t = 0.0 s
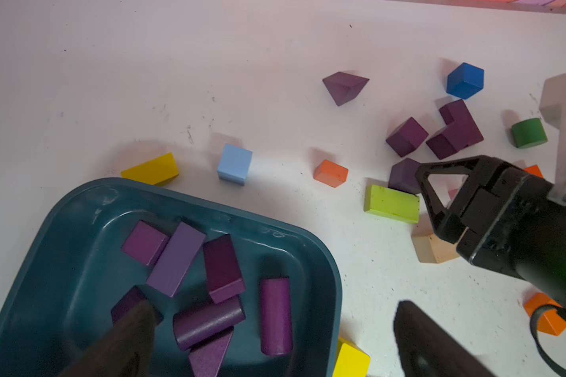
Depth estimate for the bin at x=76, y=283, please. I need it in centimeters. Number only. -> 24.5
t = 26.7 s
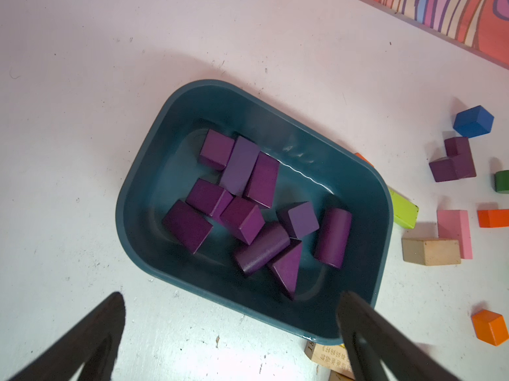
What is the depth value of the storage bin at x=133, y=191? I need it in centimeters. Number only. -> 18.0
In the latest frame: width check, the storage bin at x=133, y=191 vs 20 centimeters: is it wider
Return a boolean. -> false
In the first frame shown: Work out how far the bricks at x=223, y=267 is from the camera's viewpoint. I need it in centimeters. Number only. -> 24.3
